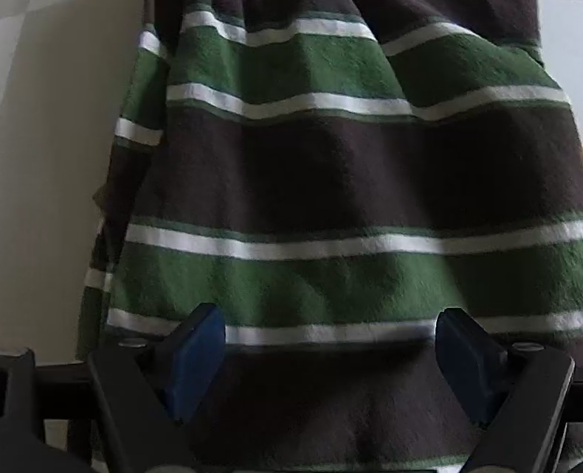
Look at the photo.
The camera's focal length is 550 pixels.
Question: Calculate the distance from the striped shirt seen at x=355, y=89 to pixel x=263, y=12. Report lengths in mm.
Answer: About 44 mm.

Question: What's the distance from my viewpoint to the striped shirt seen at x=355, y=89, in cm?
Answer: About 17.9 cm.

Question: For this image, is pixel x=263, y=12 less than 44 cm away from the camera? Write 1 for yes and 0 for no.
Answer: 1

